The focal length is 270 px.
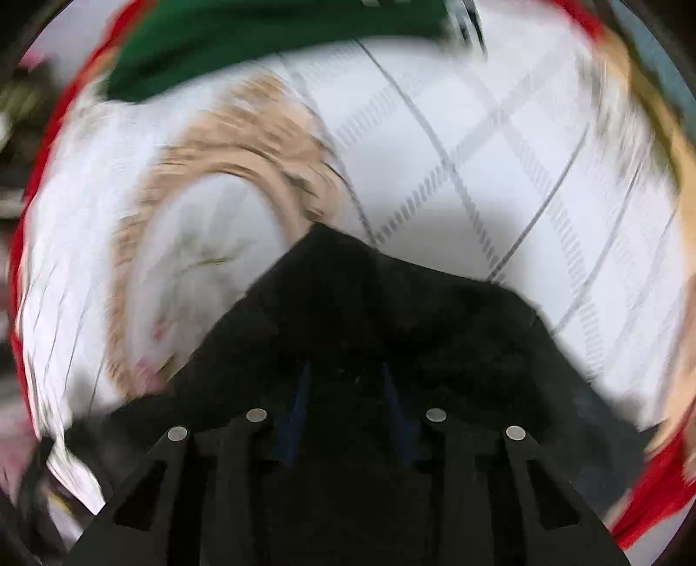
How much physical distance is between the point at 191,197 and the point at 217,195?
21mm

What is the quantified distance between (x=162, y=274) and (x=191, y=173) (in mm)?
67

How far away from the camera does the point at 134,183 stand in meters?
0.145

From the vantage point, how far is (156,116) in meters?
0.142

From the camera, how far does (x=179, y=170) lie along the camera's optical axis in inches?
5.54

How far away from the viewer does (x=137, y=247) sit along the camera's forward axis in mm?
146

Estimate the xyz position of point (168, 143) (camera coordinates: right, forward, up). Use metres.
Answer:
(-0.123, 0.141, 0.107)

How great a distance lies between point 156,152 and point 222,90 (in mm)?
66

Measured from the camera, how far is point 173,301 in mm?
142

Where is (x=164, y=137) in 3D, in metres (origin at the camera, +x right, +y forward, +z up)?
(-0.130, 0.142, 0.115)

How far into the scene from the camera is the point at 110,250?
0.485ft

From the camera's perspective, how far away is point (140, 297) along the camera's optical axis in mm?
147

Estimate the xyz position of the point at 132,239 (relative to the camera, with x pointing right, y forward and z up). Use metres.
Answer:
(-0.147, 0.146, 0.038)

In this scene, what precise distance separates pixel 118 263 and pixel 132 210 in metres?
0.041

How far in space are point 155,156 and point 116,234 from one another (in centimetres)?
6.5

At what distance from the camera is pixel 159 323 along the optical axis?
0.145 m

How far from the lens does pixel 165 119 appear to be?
0.141 metres
